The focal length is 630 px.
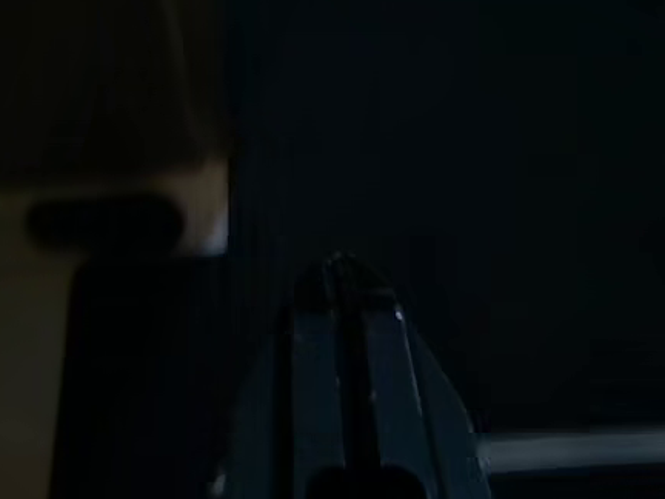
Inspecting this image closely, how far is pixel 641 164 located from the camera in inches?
34.94

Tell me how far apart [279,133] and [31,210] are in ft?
1.186

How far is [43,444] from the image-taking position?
0.691 meters

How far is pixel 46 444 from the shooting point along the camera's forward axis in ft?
2.268

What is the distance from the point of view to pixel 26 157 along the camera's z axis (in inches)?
29.97

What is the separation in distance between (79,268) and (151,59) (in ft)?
0.986

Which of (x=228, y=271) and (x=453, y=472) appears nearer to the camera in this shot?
(x=453, y=472)

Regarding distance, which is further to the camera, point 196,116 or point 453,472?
point 196,116

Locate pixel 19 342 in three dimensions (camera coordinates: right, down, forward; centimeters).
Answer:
(-38.4, 11.4, 74.8)

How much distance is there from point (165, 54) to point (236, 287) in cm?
29.4

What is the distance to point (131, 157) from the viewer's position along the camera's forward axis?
0.788 meters

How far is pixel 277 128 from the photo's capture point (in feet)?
2.961

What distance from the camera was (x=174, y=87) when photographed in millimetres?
695

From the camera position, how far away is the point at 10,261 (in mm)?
798

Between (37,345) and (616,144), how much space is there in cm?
82.5

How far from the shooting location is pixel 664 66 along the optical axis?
978 millimetres

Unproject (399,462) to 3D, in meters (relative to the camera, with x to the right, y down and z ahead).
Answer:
(0.007, 0.023, 0.070)

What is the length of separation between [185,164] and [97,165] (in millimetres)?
113

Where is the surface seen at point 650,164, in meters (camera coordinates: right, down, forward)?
(0.443, -0.120, 0.888)
